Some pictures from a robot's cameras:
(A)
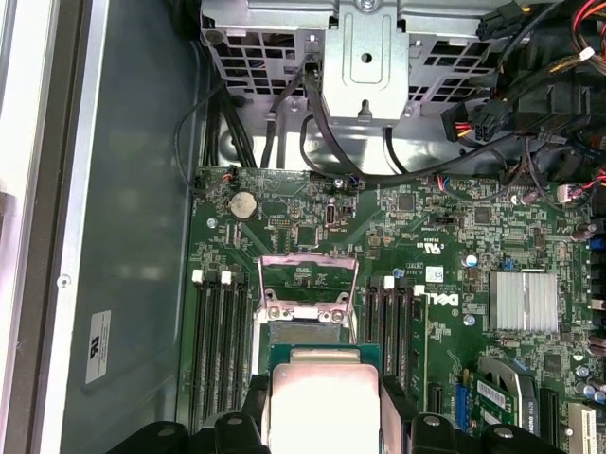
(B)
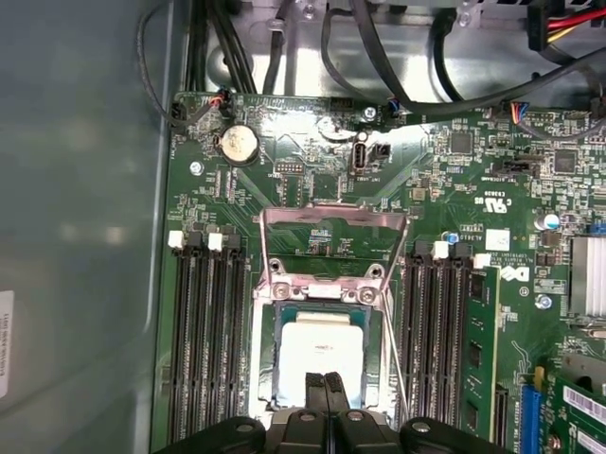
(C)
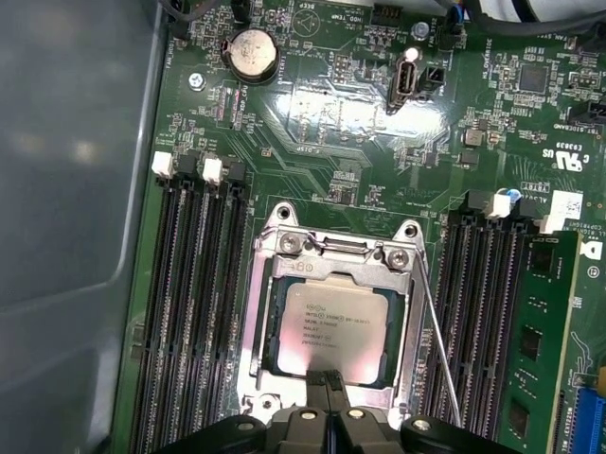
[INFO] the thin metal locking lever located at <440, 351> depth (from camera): 16.1 centimeters
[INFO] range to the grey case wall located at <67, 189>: 11.9 centimeters
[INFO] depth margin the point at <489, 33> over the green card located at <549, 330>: 2.6 centimeters
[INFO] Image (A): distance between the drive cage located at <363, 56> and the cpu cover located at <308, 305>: 16.8 centimeters
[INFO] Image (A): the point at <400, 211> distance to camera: 28.4 centimeters
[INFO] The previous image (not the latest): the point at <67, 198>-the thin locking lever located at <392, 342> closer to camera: the point at <67, 198>
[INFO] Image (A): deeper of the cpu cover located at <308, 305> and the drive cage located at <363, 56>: the cpu cover
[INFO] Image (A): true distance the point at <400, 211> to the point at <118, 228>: 19.4 centimeters
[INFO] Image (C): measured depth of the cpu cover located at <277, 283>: 16.1 centimeters
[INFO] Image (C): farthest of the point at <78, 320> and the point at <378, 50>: the point at <378, 50>
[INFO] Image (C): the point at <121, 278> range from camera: 16.1 centimeters
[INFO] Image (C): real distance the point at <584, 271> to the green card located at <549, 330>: 4.5 centimeters
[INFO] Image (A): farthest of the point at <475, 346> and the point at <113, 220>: the point at <475, 346>
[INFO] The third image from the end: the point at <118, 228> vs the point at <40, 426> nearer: the point at <40, 426>
